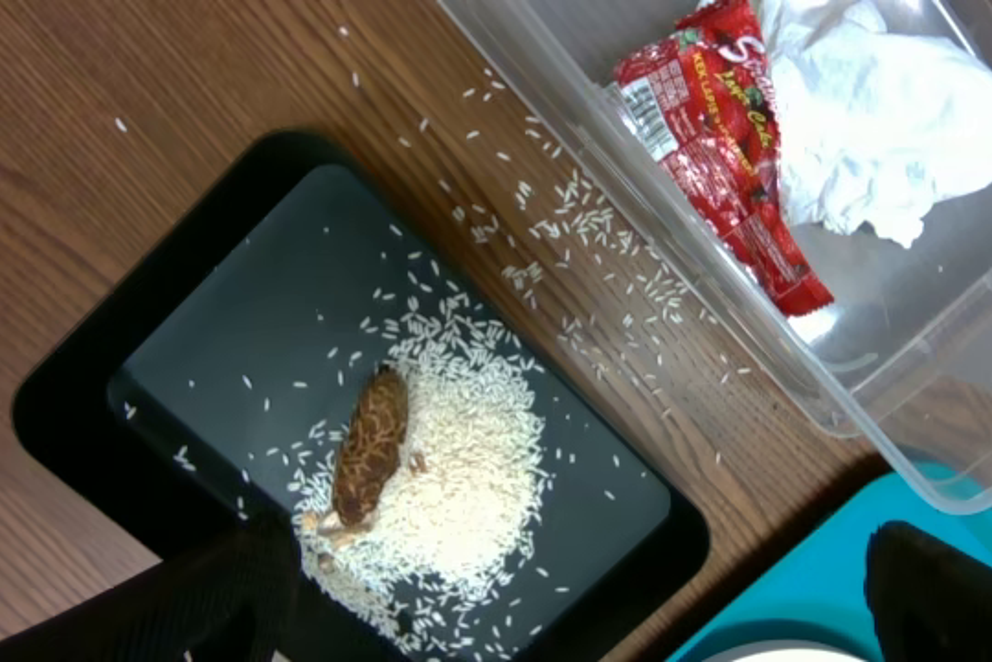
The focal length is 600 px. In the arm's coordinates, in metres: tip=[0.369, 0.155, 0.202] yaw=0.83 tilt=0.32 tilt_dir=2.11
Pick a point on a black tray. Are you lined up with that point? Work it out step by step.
Black tray: at (199, 322)
Where the gripper would land: (547, 339)
Offset right in the picture ≈ -0.166 m
Offset up in the picture ≈ 0.010 m
Picture right, in the arm's axes = (cos(yaw), sin(yaw)) = (cos(0.83), sin(0.83)) = (0.675, 0.738)
Picture up, in the arm's axes = (-sin(yaw), cos(yaw)) = (-0.738, 0.675)
Move = offset right · picture right + offset up · picture up = -0.166 · (0.675, 0.738) + 0.010 · (-0.738, 0.675) = (-0.119, -0.116) m
Target = tip + move = (0.369, 0.155) + (-0.119, -0.116) = (0.250, 0.039) m
Distance to move = √((-0.119)² + (-0.116)²) = 0.166 m
Lined up (within 0.02 m)? 0.166 ≥ 0.02, so no
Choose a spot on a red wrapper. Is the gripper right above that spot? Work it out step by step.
Red wrapper: at (697, 85)
Where the gripper would land: (547, 339)
Offset right in the picture ≈ 0.061 m
Offset up in the picture ≈ 0.113 m
Picture right, in the arm's axes = (cos(yaw), sin(yaw)) = (cos(0.83), sin(0.83)) = (0.675, 0.738)
Picture up, in the arm's axes = (-sin(yaw), cos(yaw)) = (-0.738, 0.675)
Move = offset right · picture right + offset up · picture up = 0.061 · (0.675, 0.738) + 0.113 · (-0.738, 0.675) = (-0.042, 0.121) m
Target = tip + move = (0.369, 0.155) + (-0.042, 0.121) = (0.327, 0.276) m
Distance to move = √((-0.042)² + 0.121²) = 0.128 m
Lined up (within 0.02 m)? 0.128 ≥ 0.02, so no
